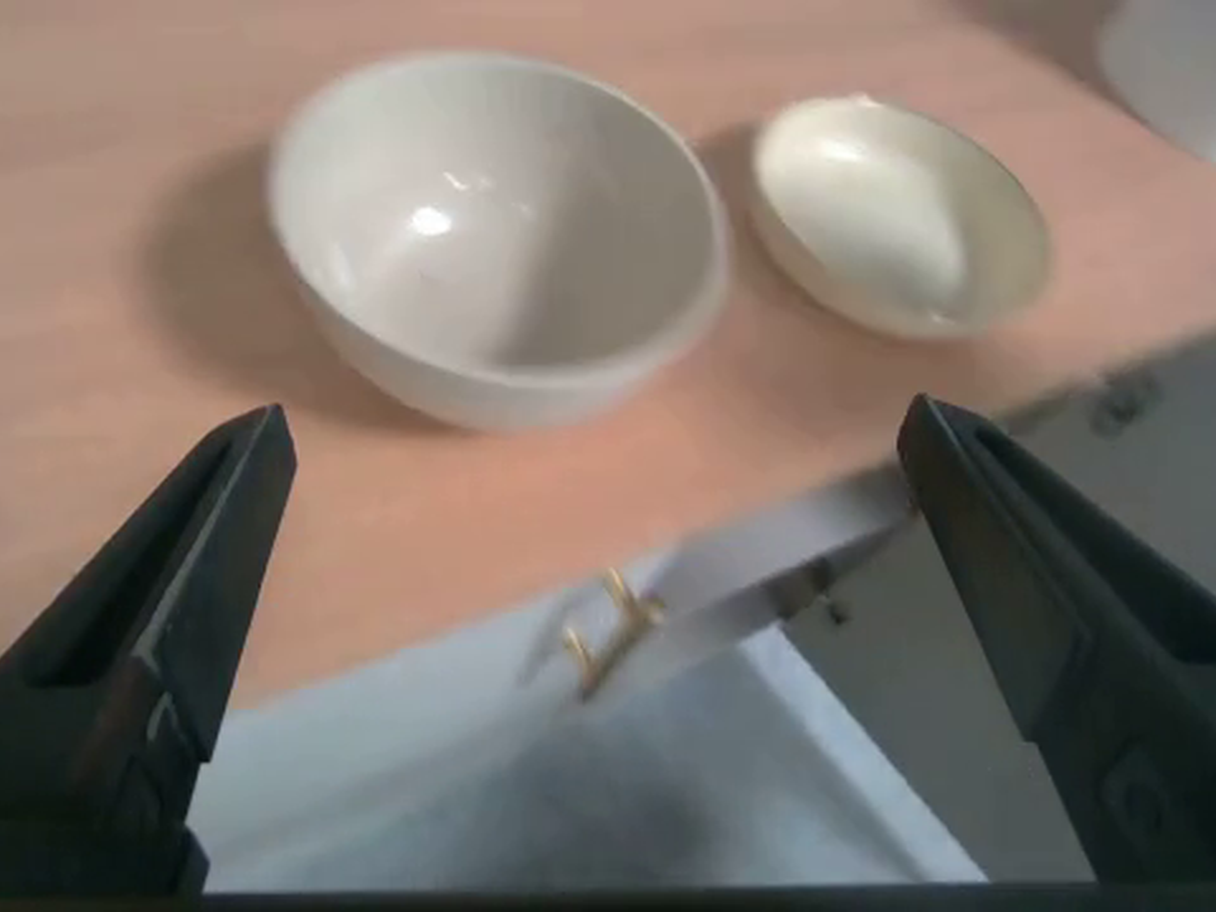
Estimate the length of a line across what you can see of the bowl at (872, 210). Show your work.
Actual size ≈ 14.3 cm
Opposite edges: (752, 150), (1038, 293)
Size in the image = √((1038 - 752)² + (293 - 150)²) = 320 px
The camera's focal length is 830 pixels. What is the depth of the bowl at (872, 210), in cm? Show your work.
Depth = focal length · actual size / size in the image = 830 · 14.3 / 320 = 37.1 cm
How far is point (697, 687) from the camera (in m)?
1.012
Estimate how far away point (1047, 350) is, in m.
0.400
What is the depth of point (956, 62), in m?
0.508
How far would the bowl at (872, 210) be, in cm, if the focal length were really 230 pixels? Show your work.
Depth = focal length · actual size / size in the image = 230 · 14.3 / 320 = 10.3 cm
